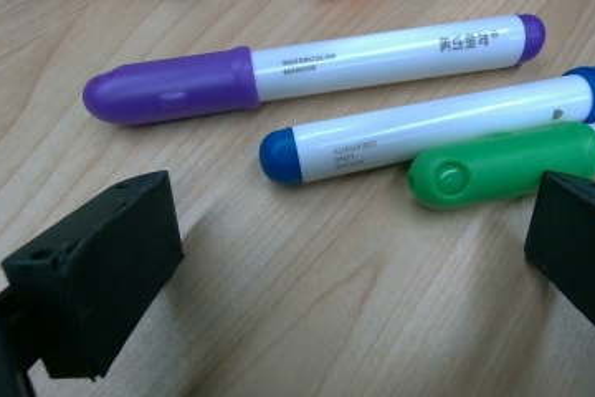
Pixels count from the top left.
**Question:** To place the green marker at <485, 169> at the blue marker at <336, 146>, which direction across the image would it travel, left or right?
**Answer:** left

**Question:** For a robot that picked up the blue marker at <336, 146>, which way would it carry it to reach the purple marker at <182, 86>, left or right in the frame?
**Answer:** left

**Question:** Does the purple marker at <182, 86> measure over 2.5 cm across?
**Answer:** no

**Question:** The purple marker at <182, 86> is the goal: which vertical direction on screen gets the blue marker at <336, 146> there?
**Answer:** up

